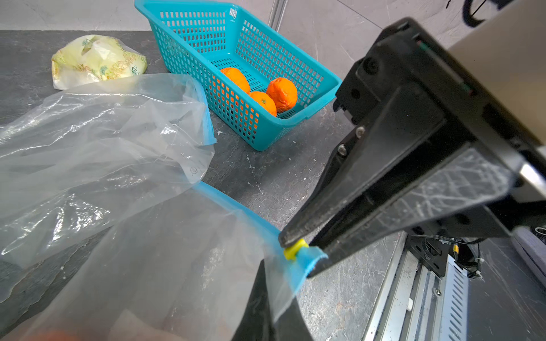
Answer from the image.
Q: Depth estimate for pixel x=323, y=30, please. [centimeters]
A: Approx. 72cm
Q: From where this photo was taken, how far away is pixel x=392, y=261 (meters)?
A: Approx. 0.32m
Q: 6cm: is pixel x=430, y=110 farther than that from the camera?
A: Yes
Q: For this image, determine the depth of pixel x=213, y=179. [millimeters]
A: Approx. 297mm
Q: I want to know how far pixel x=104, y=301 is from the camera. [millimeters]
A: Approx. 179mm
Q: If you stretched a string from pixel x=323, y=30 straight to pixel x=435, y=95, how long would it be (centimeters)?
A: Approx. 80cm
